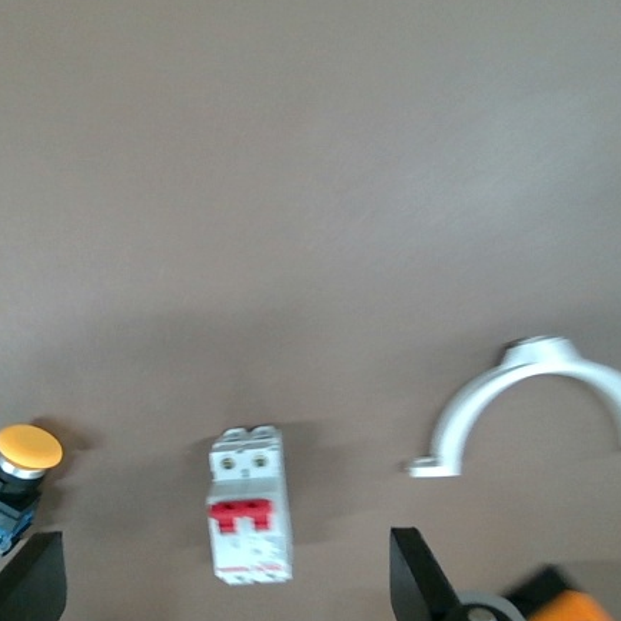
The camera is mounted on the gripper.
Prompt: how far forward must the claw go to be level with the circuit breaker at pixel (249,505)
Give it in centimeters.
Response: The approach depth from the fingertips to the circuit breaker at pixel (249,505) is about 11.1 centimeters.

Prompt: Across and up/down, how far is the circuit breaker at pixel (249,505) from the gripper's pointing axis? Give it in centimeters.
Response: In gripper coordinates, pointing the fingers straight at the circuit breaker at pixel (249,505) calls for a shift of 0.5 centimeters right and 3.8 centimeters down.

